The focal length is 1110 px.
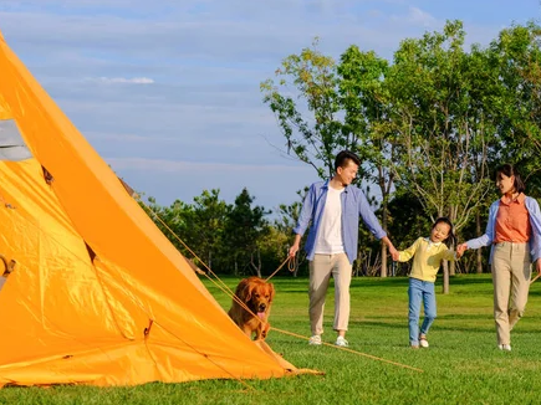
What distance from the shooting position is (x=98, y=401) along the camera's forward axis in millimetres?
7551

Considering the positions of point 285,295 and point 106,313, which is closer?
point 106,313

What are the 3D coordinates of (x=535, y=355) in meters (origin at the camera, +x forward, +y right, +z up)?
(12.20, 2.89, -1.68)

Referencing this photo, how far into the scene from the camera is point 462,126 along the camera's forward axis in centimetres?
4541

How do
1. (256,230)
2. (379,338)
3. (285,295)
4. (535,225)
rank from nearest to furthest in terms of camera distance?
(535,225) → (379,338) → (285,295) → (256,230)

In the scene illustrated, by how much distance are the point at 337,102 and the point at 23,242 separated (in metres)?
43.0

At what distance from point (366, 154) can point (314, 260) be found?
3518 cm

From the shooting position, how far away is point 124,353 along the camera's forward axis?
8.74m

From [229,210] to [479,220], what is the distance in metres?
11.7

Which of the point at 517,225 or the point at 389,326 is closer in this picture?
the point at 517,225

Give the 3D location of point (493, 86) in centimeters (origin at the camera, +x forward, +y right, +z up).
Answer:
(4504, 902, 471)

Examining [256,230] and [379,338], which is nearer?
[379,338]

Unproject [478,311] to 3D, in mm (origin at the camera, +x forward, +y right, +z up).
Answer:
(31564, 5869, -3074)

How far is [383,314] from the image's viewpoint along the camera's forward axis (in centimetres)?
2939

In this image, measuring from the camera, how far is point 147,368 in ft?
28.6

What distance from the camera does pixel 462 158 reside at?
153ft

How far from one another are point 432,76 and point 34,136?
36.6 metres

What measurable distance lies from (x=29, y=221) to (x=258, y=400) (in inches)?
92.1

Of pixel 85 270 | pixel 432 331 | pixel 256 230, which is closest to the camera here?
pixel 85 270

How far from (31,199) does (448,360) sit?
4422 mm

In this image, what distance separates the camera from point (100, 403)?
749 centimetres

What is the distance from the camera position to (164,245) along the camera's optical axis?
8947 millimetres

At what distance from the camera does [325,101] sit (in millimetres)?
51441
